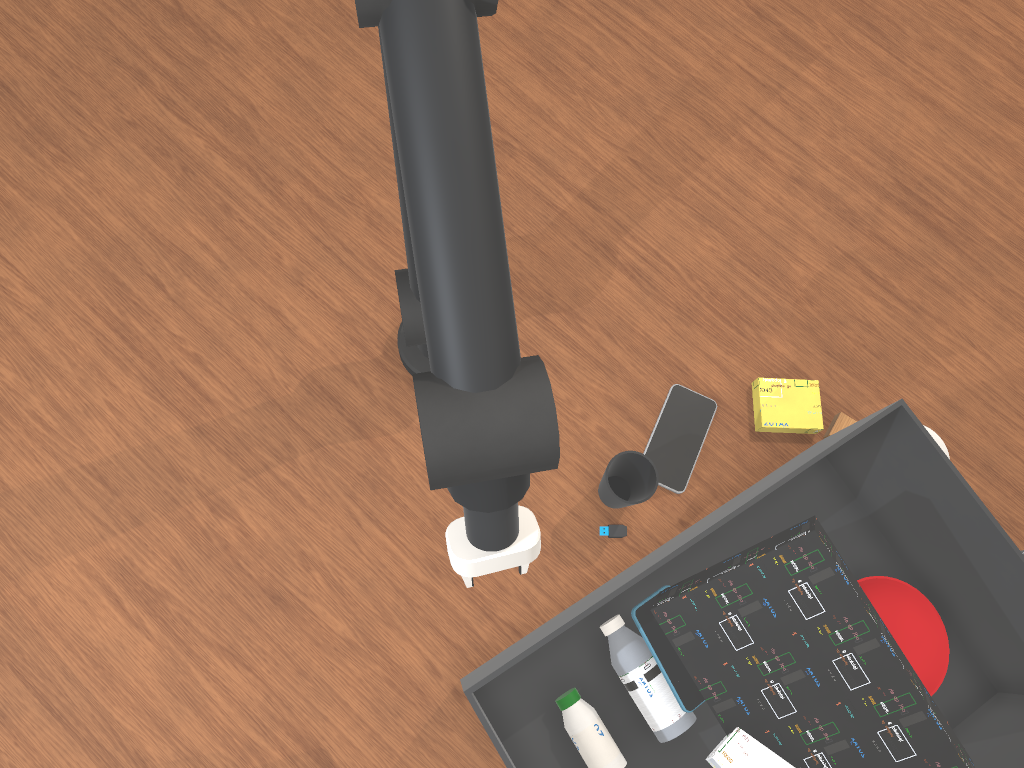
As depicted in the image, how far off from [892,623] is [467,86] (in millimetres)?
903

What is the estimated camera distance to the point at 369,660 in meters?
0.991

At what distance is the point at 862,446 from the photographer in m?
1.027

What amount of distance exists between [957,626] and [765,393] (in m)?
0.394

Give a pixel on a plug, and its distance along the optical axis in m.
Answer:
(613, 531), 1.054 m

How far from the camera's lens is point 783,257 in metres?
1.215

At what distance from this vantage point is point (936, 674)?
3.310ft

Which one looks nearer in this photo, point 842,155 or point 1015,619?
point 1015,619

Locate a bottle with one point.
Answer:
(645,681)

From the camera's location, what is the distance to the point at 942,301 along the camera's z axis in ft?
3.981

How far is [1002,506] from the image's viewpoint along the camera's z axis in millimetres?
1120

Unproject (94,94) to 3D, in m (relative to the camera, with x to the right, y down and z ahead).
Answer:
(-0.644, -0.446, 1.206)

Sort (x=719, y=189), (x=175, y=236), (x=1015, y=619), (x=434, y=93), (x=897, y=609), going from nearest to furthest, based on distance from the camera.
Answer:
(x=434, y=93)
(x=1015, y=619)
(x=897, y=609)
(x=175, y=236)
(x=719, y=189)

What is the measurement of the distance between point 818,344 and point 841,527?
0.895 feet

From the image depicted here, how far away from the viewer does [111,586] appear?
3.258 feet

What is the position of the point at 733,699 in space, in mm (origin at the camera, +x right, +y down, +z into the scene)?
(244, 347, 860)

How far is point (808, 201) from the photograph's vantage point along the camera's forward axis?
125.0cm

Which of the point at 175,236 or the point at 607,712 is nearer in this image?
the point at 607,712

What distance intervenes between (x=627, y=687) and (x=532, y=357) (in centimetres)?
53.7
